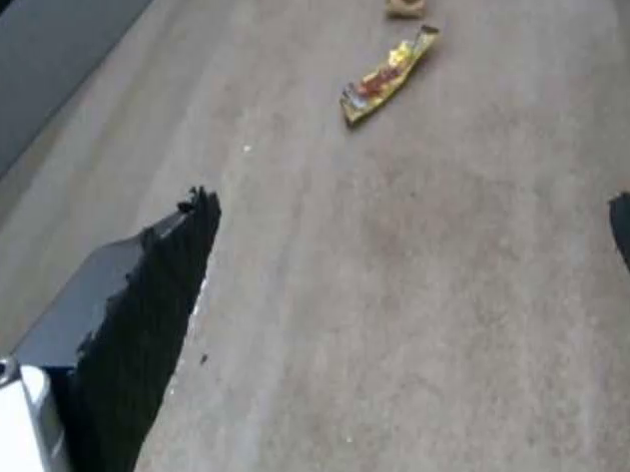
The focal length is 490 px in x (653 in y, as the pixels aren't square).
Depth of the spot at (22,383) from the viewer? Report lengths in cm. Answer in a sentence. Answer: The spot at (22,383) appears at a camera distance of 7.3 centimetres.
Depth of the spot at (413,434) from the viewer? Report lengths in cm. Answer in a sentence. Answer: The spot at (413,434) appears at a camera distance of 49.6 centimetres.
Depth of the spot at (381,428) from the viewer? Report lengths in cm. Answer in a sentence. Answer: The spot at (381,428) appears at a camera distance of 51.1 centimetres.
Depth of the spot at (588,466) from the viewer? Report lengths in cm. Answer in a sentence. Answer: The spot at (588,466) appears at a camera distance of 41.9 centimetres.
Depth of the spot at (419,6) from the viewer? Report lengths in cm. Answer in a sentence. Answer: The spot at (419,6) appears at a camera distance of 86.2 centimetres.
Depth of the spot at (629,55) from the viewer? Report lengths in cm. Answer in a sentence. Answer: The spot at (629,55) appears at a camera distance of 64.6 centimetres.
